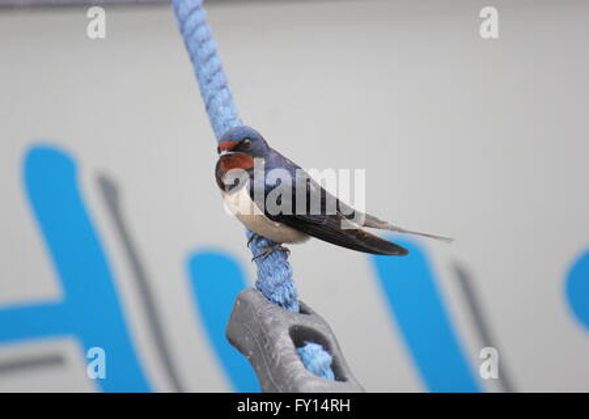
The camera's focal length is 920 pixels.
Give the depth of the barn swallow at [293, 220] relative to the camera. (in cm) No need to be exact.

61 cm

Determine the physical width of the barn swallow at [293, 220]. (in cm) No need to be exact.

6 cm

